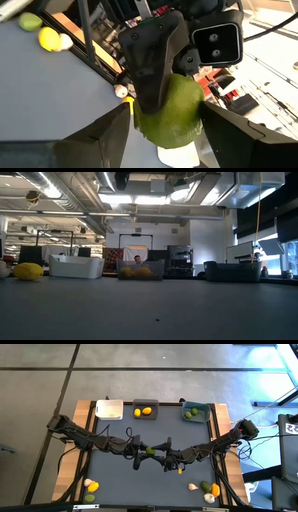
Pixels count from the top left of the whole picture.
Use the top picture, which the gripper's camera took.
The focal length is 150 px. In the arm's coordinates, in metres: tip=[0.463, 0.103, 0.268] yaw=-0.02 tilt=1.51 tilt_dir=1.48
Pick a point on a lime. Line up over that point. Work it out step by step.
Lime: pixel (173, 112)
Where the gripper would land: (162, 110)
Error right in the image ≈ -0.005 m, ignoring height (the point only appears right of the landing spot because of the viewpoint)
Error up in the image ≈ -0.016 m
Image right, in the arm's axes = (cos(yaw), sin(yaw)) = (cos(-0.02), sin(-0.02)) = (1.000, -0.020)
Image up, in the arm's axes = (-sin(yaw), cos(yaw)) = (0.020, 1.000)
Move = error right × image right + error up × image up = -0.005 × (1.000, -0.020) + (-0.016) × (0.020, 1.000) = (-0.005, -0.016) m
New position = tip + move = (0.463, 0.103) + (-0.005, -0.016) = (0.458, 0.087) m
Distance to move = √((-0.005)² + (-0.016)²) = 0.017 m
Lined up before the move (within 0.02 m)? 0.017 < 0.02, so yes
